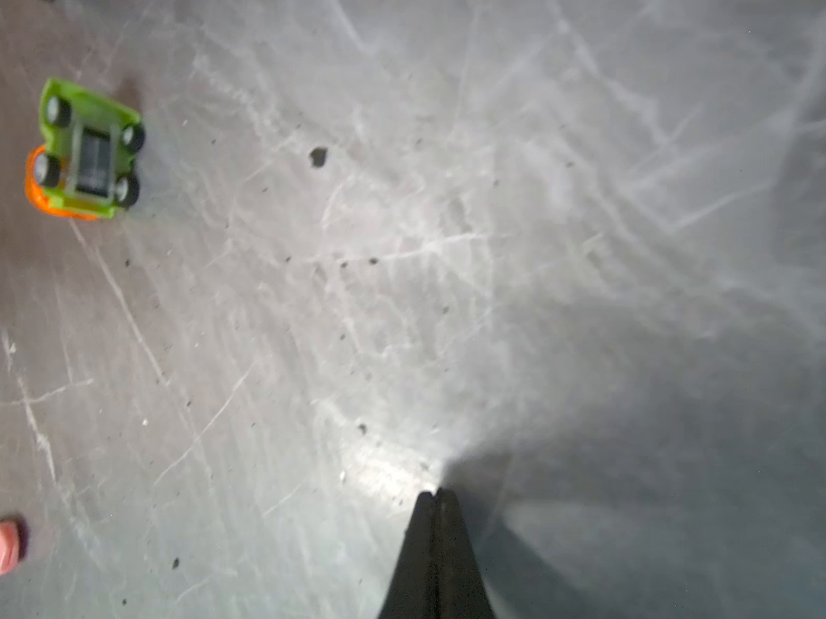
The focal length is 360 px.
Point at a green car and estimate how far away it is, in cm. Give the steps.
Location: (79, 181)
Opposite edges: (75, 217), (100, 95)
Size in the image = √((100 − 75)² + (217 − 95)²) = 125 px
Real size ≈ 5.0 cm
Distance = focal length × real size / size in the image = 360 × 5.0 / 125 = 14.4 cm
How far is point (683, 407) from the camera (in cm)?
7.8
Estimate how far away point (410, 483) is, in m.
0.103
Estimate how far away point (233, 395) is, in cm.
13.4
